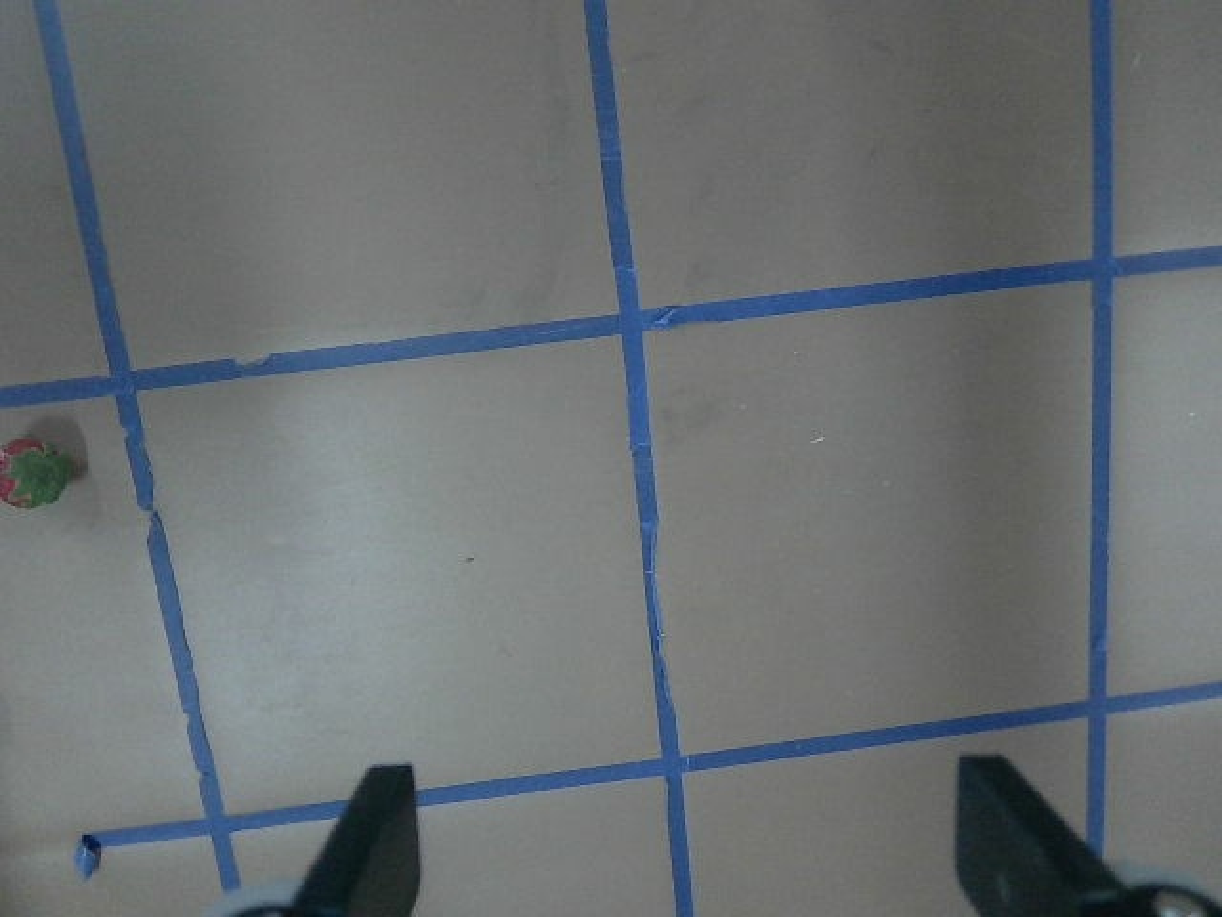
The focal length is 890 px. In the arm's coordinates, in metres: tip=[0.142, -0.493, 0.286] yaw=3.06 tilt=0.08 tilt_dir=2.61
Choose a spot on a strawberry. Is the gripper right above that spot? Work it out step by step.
Strawberry: at (35, 472)
Spot straight below the gripper: (603, 498)
Gap right in the picture: about -0.261 m
Gap up in the picture: about 0.027 m
Picture right, in the arm's axes = (cos(yaw), sin(yaw)) = (cos(3.06), sin(3.06)) = (-0.997, 0.082)
Picture up, in the arm's axes = (-sin(yaw), cos(yaw)) = (-0.082, -0.997)
Move = gap right * picture right + gap up * picture up = -0.261 * (-0.997, 0.082) + 0.027 * (-0.082, -0.997) = (0.258, -0.048) m
New position = tip + move = (0.142, -0.493) + (0.258, -0.048) = (0.400, -0.541) m
Length of the move = sqrt(0.258^2 + (-0.048)^2) = 0.262 m
Lined up (within 0.02 m)? 0.262 >= 0.02, so no
